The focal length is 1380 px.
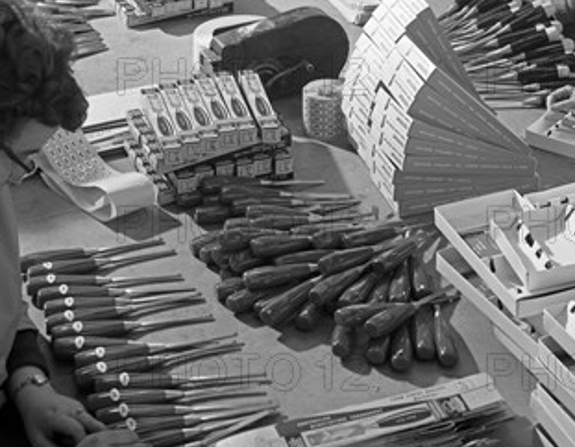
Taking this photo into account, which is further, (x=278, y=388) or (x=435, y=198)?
(x=435, y=198)

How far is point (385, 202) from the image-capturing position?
4.15 m

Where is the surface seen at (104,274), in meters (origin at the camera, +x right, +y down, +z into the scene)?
(-0.51, 0.14, 3.82)

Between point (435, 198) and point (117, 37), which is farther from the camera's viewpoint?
point (117, 37)

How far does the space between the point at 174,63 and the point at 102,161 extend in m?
0.86

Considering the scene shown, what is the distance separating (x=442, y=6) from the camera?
17.9 feet

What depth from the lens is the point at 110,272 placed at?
151 inches

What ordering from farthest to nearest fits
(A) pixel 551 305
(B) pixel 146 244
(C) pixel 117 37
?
(C) pixel 117 37 → (B) pixel 146 244 → (A) pixel 551 305

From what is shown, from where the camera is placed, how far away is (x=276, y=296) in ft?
12.0

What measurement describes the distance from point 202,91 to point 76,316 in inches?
39.0

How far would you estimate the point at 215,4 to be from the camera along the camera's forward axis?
17.7ft

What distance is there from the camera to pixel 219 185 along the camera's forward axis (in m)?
4.13

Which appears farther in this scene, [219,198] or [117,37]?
[117,37]

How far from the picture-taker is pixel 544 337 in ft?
10.7

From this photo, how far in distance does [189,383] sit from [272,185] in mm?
987

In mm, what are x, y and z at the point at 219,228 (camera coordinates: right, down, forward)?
(-201, 13, 4054)

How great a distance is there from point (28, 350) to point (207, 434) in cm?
50

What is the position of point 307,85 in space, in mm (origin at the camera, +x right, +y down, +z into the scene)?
(67, -452, 4517)

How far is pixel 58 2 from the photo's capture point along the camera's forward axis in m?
5.43

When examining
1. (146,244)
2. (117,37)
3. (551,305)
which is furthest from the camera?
(117,37)

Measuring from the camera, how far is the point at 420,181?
3972 mm

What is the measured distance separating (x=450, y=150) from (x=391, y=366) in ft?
2.57

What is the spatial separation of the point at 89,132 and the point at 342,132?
0.82 meters
